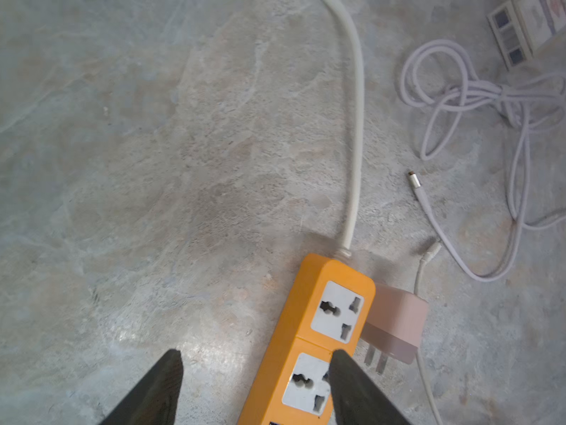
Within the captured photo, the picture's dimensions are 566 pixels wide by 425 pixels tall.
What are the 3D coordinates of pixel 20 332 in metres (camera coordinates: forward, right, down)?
(0.122, -0.158, 0.067)

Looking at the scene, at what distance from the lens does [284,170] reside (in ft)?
0.605

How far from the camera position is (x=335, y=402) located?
86 mm

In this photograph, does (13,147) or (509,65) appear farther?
(509,65)

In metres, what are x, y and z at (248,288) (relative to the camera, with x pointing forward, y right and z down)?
(0.172, -0.026, 0.053)

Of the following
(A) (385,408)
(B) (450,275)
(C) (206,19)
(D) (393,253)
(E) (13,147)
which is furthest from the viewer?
(B) (450,275)

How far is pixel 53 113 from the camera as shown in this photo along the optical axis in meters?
0.133

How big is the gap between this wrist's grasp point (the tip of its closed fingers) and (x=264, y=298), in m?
0.084

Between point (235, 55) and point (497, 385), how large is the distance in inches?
14.98

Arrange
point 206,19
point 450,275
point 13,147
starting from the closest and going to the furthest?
point 13,147 → point 206,19 → point 450,275

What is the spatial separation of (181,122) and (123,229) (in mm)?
77

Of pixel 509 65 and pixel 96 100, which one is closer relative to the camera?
pixel 96 100

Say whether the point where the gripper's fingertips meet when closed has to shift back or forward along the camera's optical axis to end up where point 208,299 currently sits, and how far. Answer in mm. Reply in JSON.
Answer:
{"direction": "forward", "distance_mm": 69}

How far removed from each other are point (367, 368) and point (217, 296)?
143 millimetres

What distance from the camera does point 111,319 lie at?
14.0cm

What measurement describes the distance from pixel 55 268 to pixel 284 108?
7.24 inches

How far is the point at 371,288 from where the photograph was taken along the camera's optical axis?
17.2 centimetres

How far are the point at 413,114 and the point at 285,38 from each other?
0.421 feet

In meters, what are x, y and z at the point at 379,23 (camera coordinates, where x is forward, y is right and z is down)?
(0.218, 0.079, -0.148)

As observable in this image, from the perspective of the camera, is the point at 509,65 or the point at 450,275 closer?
the point at 450,275

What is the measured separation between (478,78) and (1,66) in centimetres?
37.4

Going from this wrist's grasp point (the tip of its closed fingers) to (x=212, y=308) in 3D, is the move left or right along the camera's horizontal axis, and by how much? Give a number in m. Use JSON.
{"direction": "left", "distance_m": 0.040}

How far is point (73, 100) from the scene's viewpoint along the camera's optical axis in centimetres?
13.7

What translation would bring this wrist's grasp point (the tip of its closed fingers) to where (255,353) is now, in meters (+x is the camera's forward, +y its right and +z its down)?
(0.080, -0.010, 0.044)

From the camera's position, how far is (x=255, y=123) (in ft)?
0.582

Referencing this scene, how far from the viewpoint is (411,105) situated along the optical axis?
0.228m

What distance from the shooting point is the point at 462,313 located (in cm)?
24.5
